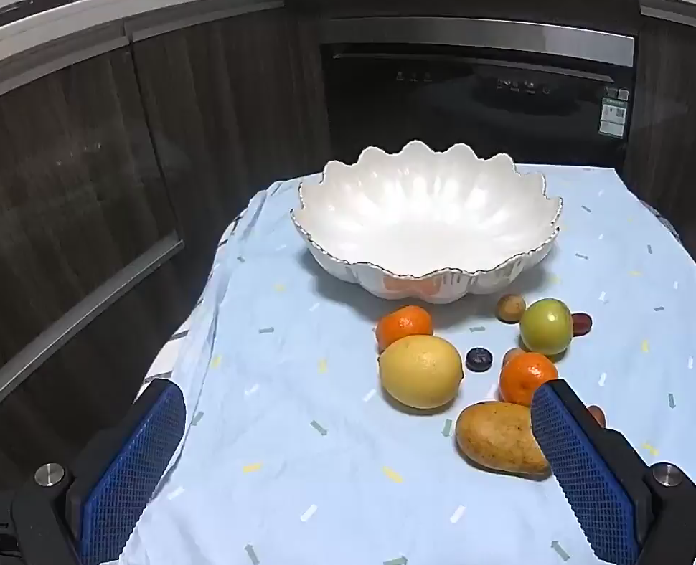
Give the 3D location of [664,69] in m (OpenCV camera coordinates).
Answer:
(0.487, -0.320, 0.488)

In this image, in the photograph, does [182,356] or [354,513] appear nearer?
[354,513]

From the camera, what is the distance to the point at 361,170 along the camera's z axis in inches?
21.35

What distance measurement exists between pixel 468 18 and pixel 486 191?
33.5cm

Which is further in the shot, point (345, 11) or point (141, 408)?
point (345, 11)

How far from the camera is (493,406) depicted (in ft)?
0.896

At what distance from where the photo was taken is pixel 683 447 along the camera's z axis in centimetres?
24.1

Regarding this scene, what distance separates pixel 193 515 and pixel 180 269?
510mm

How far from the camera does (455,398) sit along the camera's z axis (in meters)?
0.322

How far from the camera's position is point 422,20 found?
65.2cm

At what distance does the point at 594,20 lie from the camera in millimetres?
507

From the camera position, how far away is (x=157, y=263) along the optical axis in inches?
25.60

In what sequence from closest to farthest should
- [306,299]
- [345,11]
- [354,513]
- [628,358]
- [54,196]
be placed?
[354,513]
[628,358]
[306,299]
[54,196]
[345,11]

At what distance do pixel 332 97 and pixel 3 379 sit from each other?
773mm

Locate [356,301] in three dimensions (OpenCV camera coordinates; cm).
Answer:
(0.8, 1.8, 42.4)

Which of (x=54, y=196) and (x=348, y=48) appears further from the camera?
(x=348, y=48)

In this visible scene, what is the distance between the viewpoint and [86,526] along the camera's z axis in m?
0.060

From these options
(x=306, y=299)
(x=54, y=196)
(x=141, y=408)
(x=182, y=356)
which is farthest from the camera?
(x=54, y=196)

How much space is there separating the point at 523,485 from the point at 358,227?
1.126ft

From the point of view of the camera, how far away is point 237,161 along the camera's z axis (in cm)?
75.1

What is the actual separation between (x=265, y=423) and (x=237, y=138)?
564 millimetres

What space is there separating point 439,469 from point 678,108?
0.649m

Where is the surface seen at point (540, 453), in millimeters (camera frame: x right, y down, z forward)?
(121, 110, 247)
